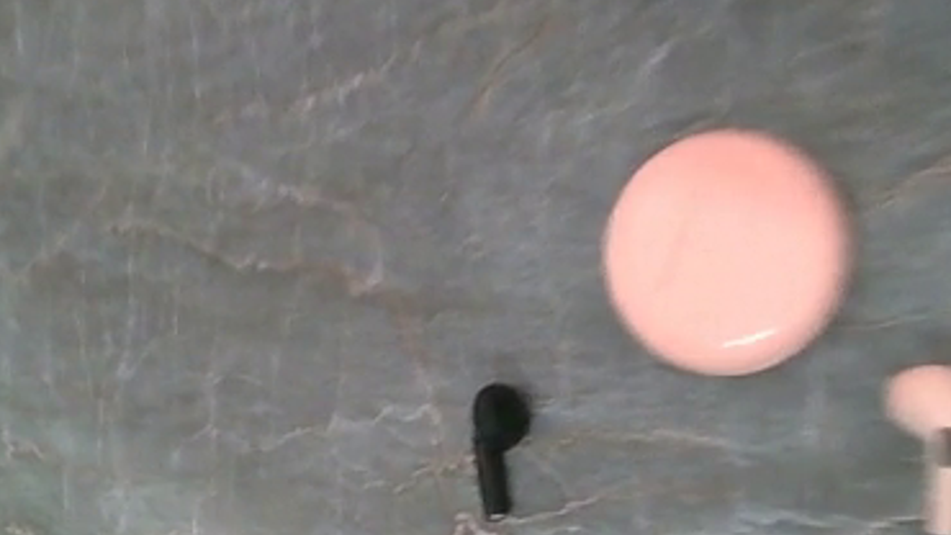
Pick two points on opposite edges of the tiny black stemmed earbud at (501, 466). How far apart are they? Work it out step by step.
Physical size ≈ 3.2 cm
Endpoints: (501, 384), (501, 518)
Size in the image = 518 - 384 = 134 px
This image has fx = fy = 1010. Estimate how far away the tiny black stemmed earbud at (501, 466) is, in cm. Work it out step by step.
Depth = focal length * physical size / size in the image = 1010 * 3.2 / 134 = 24.1 cm
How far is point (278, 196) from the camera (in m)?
0.276
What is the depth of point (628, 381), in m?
0.227
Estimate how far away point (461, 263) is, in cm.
24.8
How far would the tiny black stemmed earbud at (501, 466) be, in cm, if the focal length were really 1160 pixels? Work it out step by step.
Depth = focal length * physical size / size in the image = 1160 * 3.2 / 134 = 27.7 cm
